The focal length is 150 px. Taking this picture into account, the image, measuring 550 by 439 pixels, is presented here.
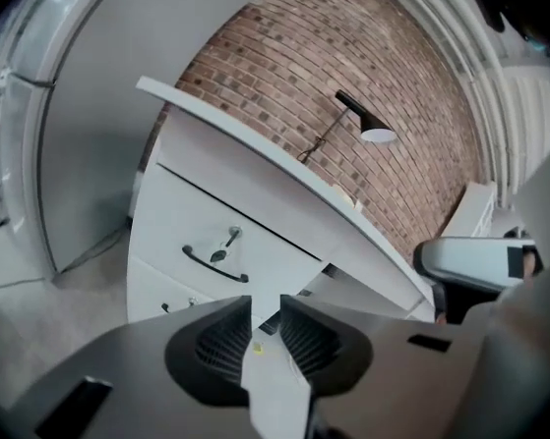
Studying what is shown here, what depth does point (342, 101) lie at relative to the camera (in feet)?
1.70

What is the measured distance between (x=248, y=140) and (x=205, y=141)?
0.08 m

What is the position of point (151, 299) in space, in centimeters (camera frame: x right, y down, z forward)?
(-29.0, 18.7, 25.6)

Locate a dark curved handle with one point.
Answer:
(214, 266)

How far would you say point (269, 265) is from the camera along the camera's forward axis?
234mm

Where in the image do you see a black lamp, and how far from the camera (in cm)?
[364, 123], 49.5 cm

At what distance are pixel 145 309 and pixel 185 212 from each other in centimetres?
34.2

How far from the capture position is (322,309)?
80 mm

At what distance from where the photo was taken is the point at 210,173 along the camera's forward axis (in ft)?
0.57

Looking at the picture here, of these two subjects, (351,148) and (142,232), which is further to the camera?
(351,148)

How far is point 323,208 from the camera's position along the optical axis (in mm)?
202

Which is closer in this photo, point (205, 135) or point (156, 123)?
point (205, 135)

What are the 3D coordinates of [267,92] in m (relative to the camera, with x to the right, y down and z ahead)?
(-0.028, -0.561, 0.542)

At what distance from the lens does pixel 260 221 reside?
0.20 meters

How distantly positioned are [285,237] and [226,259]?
0.330 feet

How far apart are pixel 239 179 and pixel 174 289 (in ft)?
0.84

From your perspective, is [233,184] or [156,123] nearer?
[233,184]

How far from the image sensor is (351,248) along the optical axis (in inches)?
9.27

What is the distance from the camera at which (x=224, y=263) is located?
0.23 meters
